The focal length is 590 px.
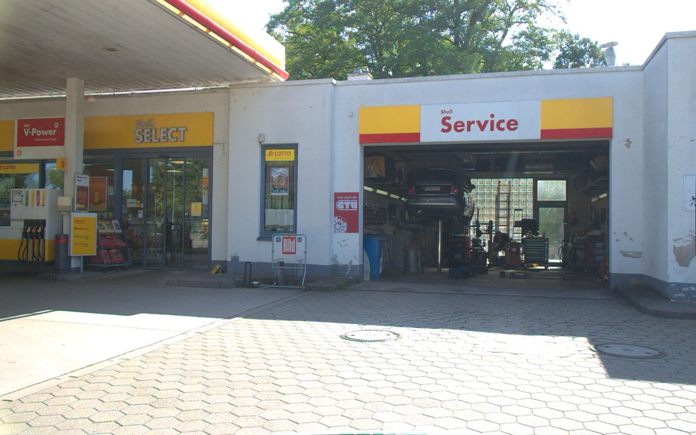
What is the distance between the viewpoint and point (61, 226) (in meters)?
14.6

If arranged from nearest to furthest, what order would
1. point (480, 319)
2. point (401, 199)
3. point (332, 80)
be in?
point (480, 319) < point (332, 80) < point (401, 199)

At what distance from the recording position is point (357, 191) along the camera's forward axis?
44.9 feet

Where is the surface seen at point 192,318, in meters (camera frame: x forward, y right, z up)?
(8.82, -2.43, -1.50)

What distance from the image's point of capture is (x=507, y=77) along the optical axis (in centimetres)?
1280

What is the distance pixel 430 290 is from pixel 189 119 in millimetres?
7376

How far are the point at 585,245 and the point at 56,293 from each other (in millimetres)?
15010

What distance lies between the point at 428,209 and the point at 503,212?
660cm

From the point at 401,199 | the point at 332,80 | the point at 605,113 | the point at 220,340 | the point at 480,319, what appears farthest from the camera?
the point at 401,199

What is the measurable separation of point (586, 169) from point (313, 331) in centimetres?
1284

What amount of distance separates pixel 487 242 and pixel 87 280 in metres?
13.7

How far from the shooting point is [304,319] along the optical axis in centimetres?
866

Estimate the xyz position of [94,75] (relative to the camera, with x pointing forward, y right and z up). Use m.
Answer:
(13.97, -6.20, 3.14)

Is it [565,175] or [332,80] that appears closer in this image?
[332,80]

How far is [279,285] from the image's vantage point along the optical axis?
41.8 feet

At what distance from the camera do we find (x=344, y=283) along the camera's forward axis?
485 inches

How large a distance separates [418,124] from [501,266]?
7.99m

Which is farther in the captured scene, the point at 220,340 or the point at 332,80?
the point at 332,80

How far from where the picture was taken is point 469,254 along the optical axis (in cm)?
2085

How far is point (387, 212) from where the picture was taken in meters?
18.4

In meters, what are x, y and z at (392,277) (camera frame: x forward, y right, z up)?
(15.04, 0.98, -1.55)

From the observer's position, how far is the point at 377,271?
1430 cm

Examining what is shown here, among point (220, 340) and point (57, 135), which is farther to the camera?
point (57, 135)
